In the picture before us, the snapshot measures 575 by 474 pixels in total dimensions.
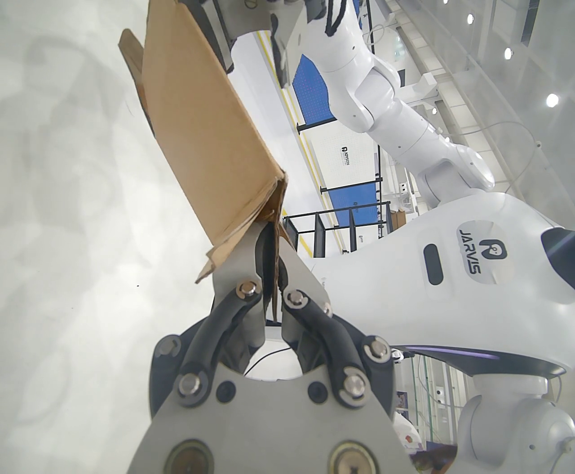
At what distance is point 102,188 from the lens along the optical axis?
10.41 inches

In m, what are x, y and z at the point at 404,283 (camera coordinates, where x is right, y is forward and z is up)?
(0.223, 0.363, -0.073)

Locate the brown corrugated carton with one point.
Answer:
(202, 134)

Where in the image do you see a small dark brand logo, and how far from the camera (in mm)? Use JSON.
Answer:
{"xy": [345, 158], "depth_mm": 3449}

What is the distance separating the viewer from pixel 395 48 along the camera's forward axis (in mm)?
4630

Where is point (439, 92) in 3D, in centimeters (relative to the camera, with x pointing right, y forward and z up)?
(356.2, 435.7, 320.4)

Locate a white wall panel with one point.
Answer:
[360,138]

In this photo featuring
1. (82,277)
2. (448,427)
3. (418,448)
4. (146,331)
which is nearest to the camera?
(82,277)

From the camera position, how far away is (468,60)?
12.431 ft

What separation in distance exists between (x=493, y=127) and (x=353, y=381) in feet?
19.174

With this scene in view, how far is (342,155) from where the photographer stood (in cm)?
344.0

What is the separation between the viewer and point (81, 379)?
21.9 centimetres

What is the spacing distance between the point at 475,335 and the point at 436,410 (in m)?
5.404

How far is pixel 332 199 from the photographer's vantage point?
12.858 ft

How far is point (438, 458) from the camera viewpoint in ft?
1.794

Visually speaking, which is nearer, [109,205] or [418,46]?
[109,205]

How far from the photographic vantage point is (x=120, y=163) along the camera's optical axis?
0.288 m

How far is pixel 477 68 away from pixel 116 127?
6151 mm

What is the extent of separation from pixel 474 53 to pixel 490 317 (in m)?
6.163

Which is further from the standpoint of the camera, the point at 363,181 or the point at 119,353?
the point at 363,181
